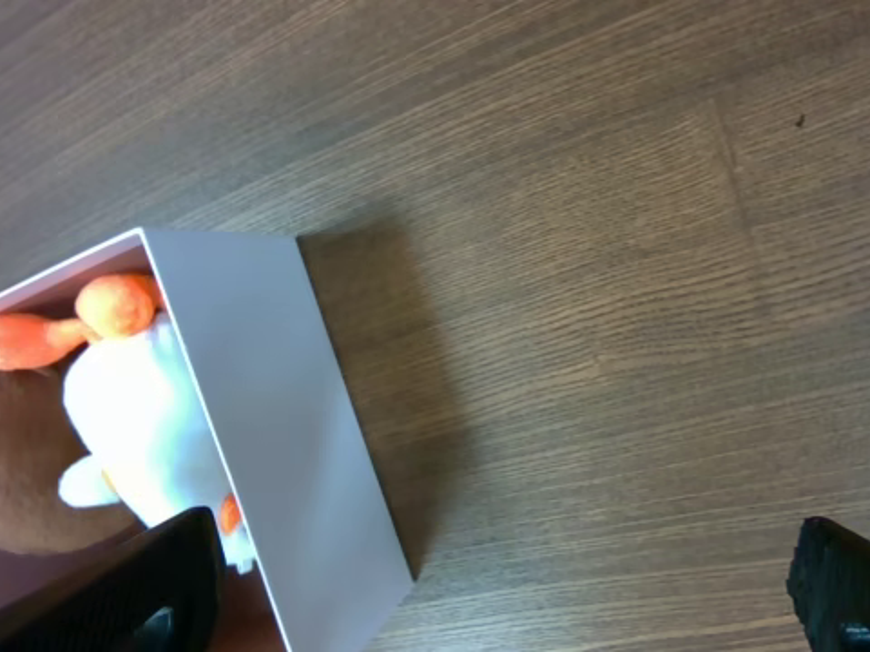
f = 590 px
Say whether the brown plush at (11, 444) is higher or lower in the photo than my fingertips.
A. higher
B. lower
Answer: A. higher
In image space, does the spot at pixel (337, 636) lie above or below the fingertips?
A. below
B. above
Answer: A. below
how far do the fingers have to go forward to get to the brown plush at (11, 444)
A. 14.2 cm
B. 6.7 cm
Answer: A. 14.2 cm
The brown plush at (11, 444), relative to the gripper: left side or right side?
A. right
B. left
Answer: B. left
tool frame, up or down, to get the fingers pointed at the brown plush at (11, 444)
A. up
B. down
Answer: B. down
